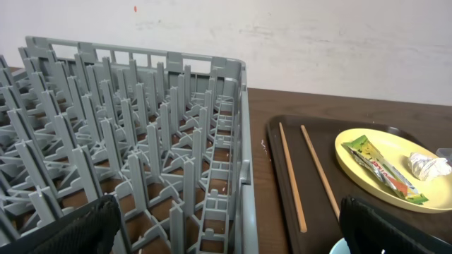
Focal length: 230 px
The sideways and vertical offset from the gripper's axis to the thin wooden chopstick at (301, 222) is 0.089 meters right and 0.151 meters down.
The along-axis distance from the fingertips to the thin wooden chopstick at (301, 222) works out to 0.125 meters.
